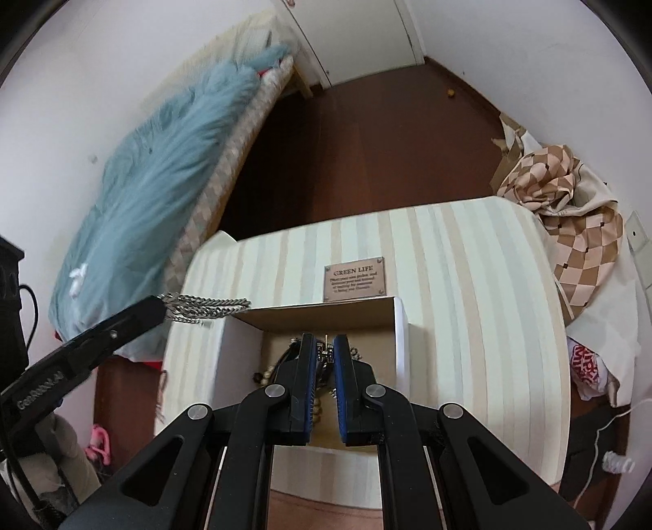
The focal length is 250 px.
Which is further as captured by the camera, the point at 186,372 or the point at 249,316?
the point at 186,372

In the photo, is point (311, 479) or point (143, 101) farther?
point (143, 101)

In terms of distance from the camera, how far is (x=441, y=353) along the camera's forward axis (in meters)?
0.214

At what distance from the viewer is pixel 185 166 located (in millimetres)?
526

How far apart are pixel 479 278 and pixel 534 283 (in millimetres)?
67

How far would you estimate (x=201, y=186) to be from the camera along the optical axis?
1.851 ft

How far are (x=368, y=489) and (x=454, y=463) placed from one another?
201 millimetres

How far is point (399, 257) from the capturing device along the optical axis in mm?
278

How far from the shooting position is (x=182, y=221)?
0.510 metres

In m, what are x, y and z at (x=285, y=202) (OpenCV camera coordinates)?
(-0.185, -0.353, 1.150)

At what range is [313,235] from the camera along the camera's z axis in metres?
0.344

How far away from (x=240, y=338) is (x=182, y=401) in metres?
0.185

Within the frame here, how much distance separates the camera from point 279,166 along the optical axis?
4.376ft

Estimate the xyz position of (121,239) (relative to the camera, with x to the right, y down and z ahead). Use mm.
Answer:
(-411, -76, 381)

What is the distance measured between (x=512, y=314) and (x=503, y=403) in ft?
0.287

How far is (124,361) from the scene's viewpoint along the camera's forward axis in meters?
1.149

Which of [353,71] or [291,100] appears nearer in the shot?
[353,71]
